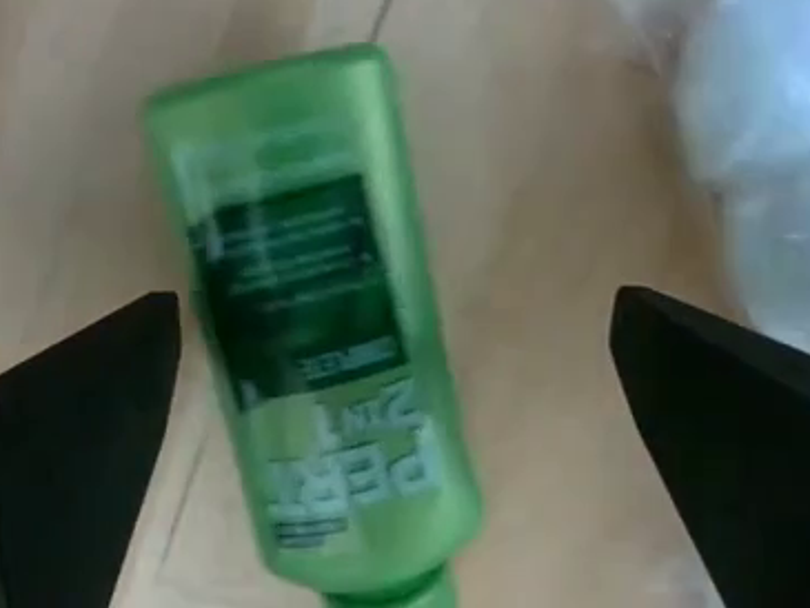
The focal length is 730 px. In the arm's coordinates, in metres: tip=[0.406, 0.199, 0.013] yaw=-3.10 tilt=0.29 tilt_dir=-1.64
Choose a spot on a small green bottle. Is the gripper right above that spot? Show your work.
Small green bottle: pixel (302, 345)
Spot straight below the gripper: (414, 331)
Gap right in the image: about -0.017 m
Gap up in the image: about 0.000 m
Image right, in the arm's axes = (cos(yaw), sin(yaw)) = (cos(-3.10), sin(-3.10)) = (-0.999, -0.042)
Image up, in the arm's axes = (-sin(yaw), cos(yaw)) = (0.042, -0.999)
Move = gap right * image right + gap up * image up = -0.017 * (-0.999, -0.042) + 0.000 * (0.042, -0.999) = (0.017, 0.001) m
New position = tip + move = (0.406, 0.199) + (0.017, 0.001) = (0.423, 0.200) m
Distance to move = sqrt(0.017^2 + 0.001^2) = 0.017 m
Lined up (within 0.02 m)? 0.017 < 0.02, so yes
